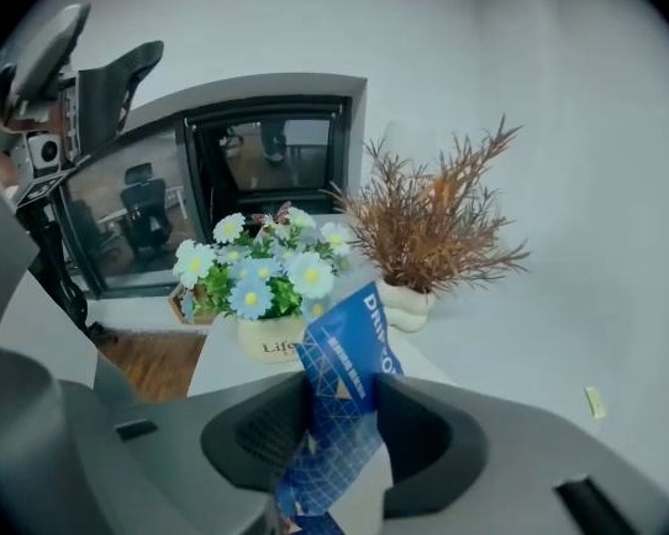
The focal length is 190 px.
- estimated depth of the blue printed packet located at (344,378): 9 centimetres
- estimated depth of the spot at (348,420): 9 centimetres
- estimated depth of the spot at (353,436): 9 centimetres
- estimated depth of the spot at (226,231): 17 centimetres
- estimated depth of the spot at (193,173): 94 centimetres
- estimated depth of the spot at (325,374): 9 centimetres
